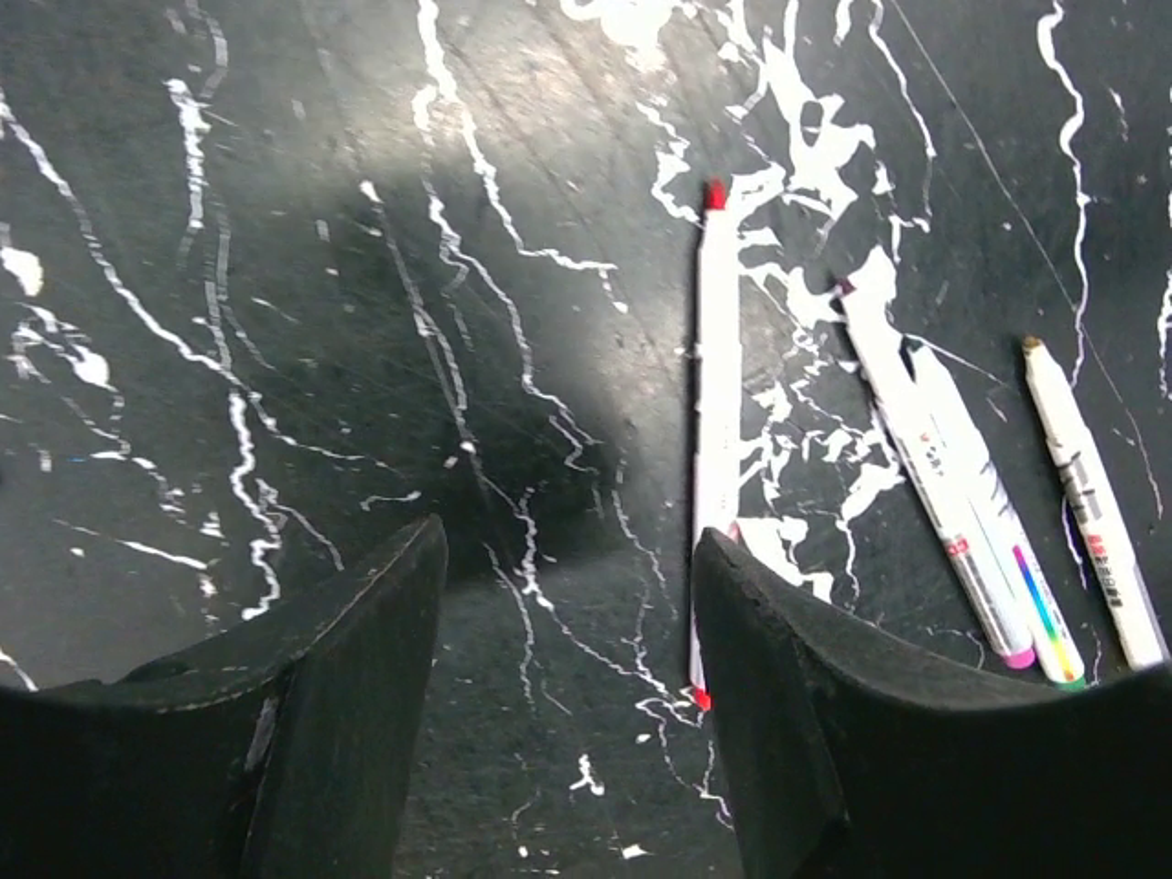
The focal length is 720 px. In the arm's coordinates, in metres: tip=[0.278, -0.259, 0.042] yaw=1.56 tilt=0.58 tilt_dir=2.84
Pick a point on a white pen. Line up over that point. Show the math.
White pen: at (1068, 434)
Where the gripper would land: (545, 487)
Offset right in the image ~ 0.137 m
Offset up in the image ~ 0.009 m
Image right, in the arm's axes = (cos(yaw), sin(yaw)) = (cos(1.56), sin(1.56)) = (0.011, 1.000)
Image up, in the arm's axes = (-sin(yaw), cos(yaw)) = (-1.000, 0.011)
Move = offset right * image right + offset up * image up = 0.137 * (0.011, 1.000) + 0.009 * (-1.000, 0.011) = (-0.007, 0.137) m
Goal = tip + move = (0.278, -0.259) + (-0.007, 0.137) = (0.271, -0.122) m
Length of the move = sqrt((-0.007)**2 + 0.137**2) = 0.137 m
Lined up before the move (within 0.02 m)? 0.137 >= 0.02, so no
